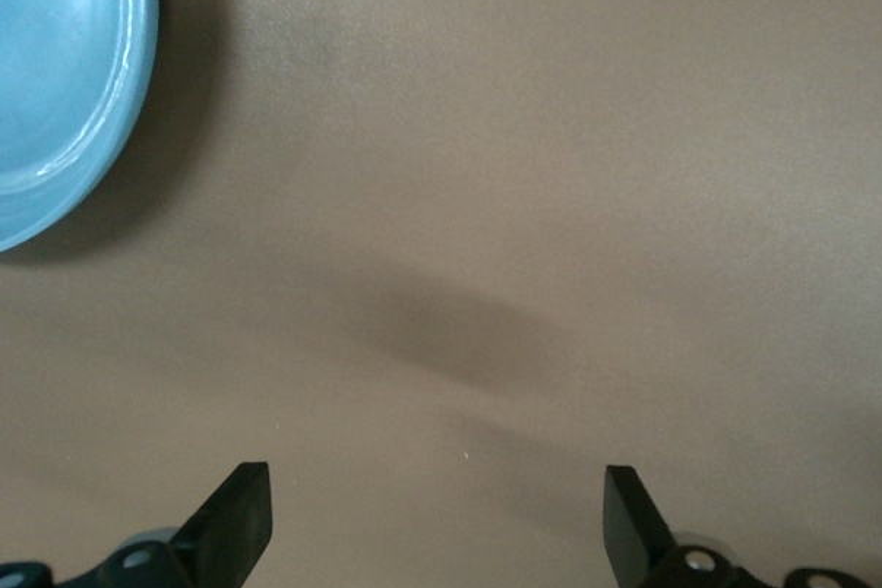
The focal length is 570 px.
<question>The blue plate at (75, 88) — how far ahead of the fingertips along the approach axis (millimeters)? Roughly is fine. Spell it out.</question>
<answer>forty-eight millimetres</answer>
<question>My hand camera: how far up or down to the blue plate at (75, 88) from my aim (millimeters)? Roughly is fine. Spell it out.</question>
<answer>one hundred twenty-eight millimetres up</answer>
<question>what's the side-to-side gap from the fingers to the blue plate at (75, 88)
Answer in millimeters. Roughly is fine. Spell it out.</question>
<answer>one hundred thirty-two millimetres to the left</answer>
